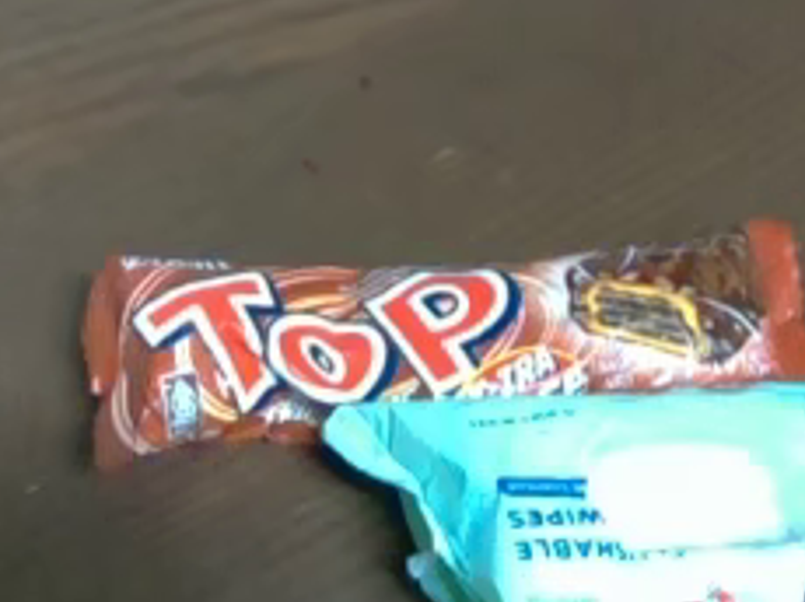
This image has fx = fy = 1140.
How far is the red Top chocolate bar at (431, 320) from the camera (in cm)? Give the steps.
True size ≈ 17.1 cm
Edges: (88, 364), (796, 275)
Apparent size = √((796 - 88)² + (364 - 275)²) = 714 px
Depth = focal length × true size / apparent size = 1140 × 17.1 / 714 = 27.3 cm
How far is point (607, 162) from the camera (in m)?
0.318
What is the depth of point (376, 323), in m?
0.261
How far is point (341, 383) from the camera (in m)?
0.254
